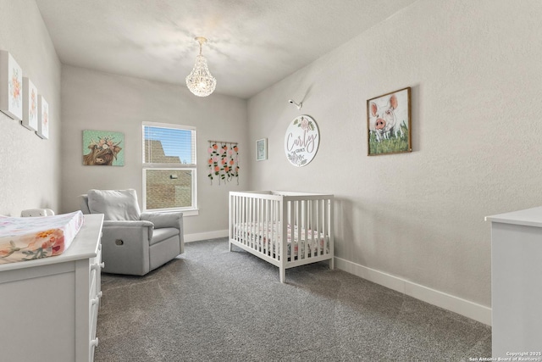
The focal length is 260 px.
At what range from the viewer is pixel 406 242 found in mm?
2162

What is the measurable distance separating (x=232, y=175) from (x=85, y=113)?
2133 mm

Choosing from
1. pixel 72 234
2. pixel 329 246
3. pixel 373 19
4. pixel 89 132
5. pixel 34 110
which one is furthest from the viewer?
pixel 89 132

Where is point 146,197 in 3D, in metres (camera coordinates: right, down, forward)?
(-1.77, 0.23, 3.68)

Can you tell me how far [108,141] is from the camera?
3.39 m

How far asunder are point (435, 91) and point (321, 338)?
1.91 metres

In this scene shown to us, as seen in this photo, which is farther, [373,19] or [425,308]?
[373,19]

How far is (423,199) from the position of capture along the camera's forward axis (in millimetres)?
2039

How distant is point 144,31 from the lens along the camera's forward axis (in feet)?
7.95

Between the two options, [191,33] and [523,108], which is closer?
[523,108]

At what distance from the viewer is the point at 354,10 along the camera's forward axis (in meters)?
2.17

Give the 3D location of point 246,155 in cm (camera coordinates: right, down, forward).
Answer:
(-43, -43, 445)

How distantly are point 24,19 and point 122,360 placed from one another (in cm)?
226

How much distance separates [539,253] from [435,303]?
1352 mm

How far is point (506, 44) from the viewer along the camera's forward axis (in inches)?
63.9

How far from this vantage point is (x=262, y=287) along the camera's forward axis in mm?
2293

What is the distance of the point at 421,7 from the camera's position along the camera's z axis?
2031mm

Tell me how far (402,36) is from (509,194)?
1.45 m

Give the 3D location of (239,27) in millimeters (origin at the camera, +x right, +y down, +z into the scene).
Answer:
(-290, -1399, 2371)

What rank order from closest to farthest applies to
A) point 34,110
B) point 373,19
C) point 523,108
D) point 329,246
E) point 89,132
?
point 523,108 → point 34,110 → point 373,19 → point 329,246 → point 89,132

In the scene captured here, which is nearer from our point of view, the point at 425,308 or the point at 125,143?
the point at 425,308

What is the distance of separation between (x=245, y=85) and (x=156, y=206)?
7.20 feet

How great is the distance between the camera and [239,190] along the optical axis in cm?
436
